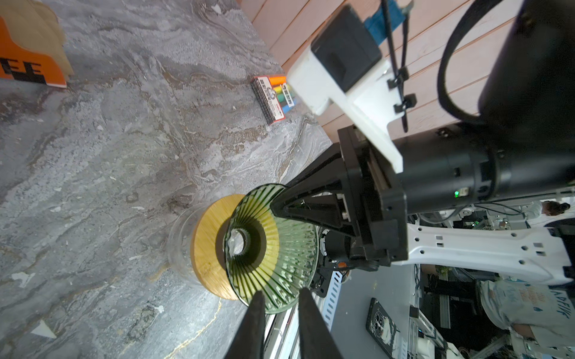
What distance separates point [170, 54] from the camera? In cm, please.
31.6 cm from the camera.
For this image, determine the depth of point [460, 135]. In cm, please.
I'd say 13.5 cm.
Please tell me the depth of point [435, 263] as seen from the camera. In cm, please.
It's about 32.9 cm away.
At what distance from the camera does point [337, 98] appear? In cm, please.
Close to 11.7 cm.
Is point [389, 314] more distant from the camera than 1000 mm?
No.
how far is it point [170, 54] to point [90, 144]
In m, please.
About 0.175 m.
